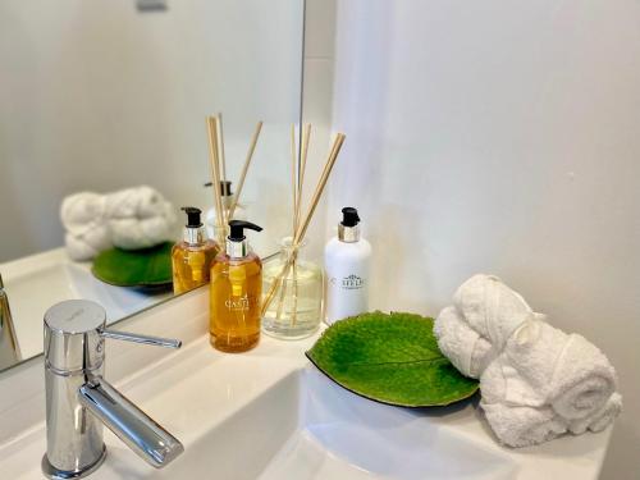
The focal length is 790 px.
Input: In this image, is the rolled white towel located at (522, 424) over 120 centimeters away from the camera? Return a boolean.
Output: false
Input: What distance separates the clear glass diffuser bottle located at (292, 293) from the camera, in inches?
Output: about 43.8 inches
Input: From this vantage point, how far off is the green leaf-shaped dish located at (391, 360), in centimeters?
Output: about 103.3 centimeters
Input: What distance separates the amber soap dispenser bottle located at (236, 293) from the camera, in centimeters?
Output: about 102.9 centimeters
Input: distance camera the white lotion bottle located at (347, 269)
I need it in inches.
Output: about 42.6 inches
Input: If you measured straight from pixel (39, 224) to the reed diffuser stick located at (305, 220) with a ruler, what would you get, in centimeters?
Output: about 34.7 centimeters
